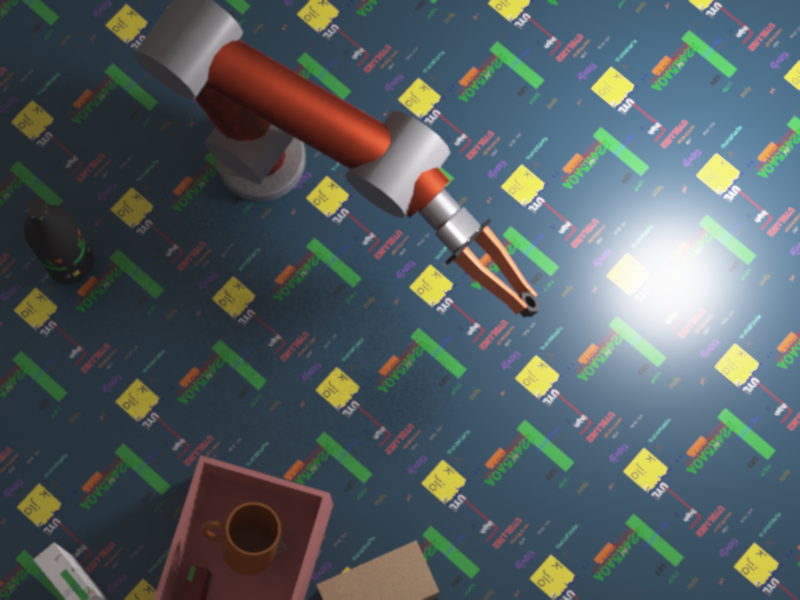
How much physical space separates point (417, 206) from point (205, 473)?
517mm

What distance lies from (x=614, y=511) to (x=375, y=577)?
384 mm

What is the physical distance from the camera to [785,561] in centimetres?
318.8

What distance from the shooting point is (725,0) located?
11.157 ft

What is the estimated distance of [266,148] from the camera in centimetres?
316.7

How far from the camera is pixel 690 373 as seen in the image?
3.257m

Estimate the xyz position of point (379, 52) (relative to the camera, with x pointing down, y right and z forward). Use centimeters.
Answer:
(-39.8, -3.3, 338.4)

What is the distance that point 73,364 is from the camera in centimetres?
326.7

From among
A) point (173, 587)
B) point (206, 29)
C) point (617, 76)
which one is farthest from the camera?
point (617, 76)

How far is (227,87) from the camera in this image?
298.2 centimetres

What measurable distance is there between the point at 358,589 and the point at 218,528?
0.231m

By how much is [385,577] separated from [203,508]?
1.005 feet

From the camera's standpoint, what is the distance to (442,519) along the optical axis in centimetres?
320.6

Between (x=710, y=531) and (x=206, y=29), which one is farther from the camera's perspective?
(x=710, y=531)

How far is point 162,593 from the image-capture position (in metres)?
3.070

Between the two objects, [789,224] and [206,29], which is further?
[789,224]

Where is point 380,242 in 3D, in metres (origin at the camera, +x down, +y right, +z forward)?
(-0.090, -0.031, 3.310)

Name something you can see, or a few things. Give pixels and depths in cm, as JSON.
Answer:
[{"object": "box", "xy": [385, 578], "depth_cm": 312.1}, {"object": "mug", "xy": [247, 537], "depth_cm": 315.2}]
